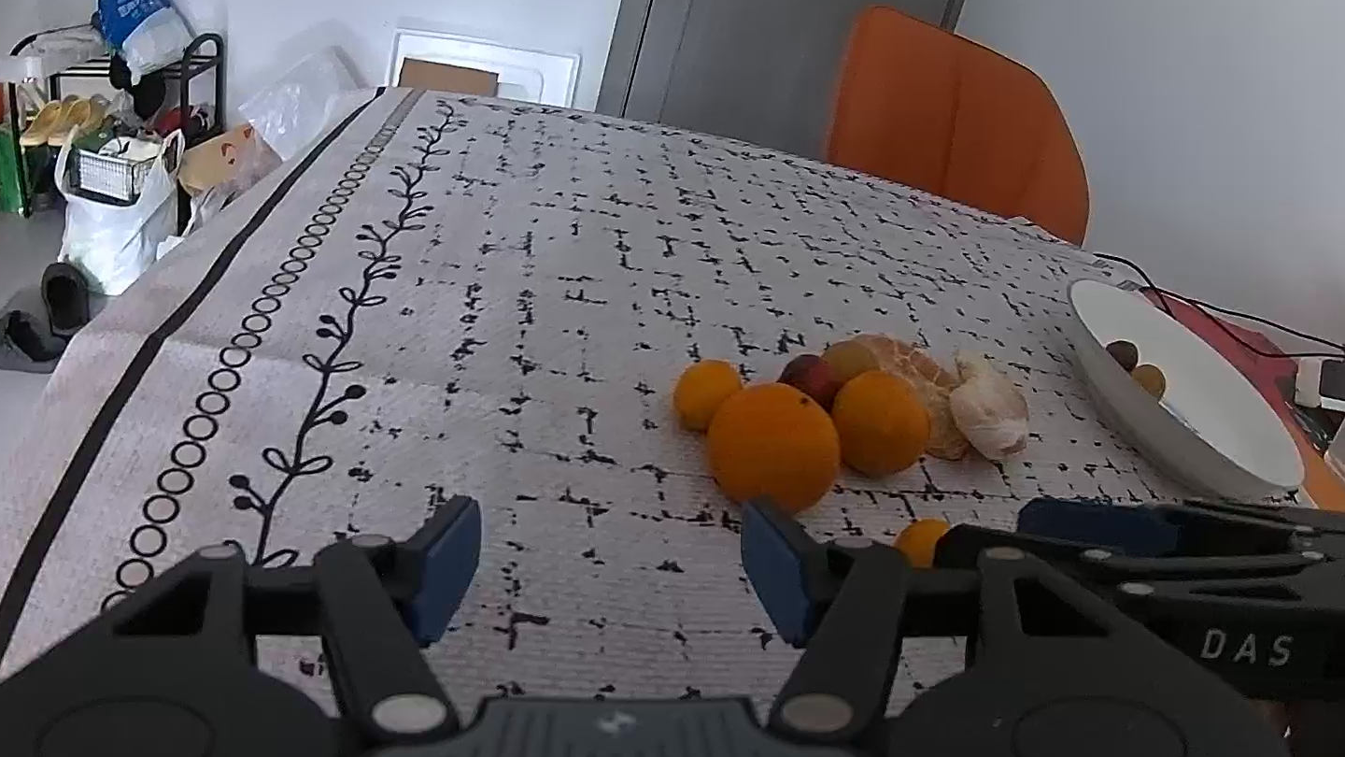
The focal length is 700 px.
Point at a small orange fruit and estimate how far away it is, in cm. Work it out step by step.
Position in the image: (773, 445)
Edges: (708, 431), (839, 459)
Apparent size = √((839 − 708)² + (459 − 431)²) = 134 px
Real size ≈ 4.1 cm
Distance from the camera = focal length × real size / apparent size = 700 × 4.1 / 134 = 21.4 cm
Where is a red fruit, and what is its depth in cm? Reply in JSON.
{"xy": [810, 364], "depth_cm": 24.9}
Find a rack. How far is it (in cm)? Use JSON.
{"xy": [192, 64], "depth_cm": 139.5}
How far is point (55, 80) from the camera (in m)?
1.283
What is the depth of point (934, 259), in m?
0.431
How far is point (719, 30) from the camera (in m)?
1.588
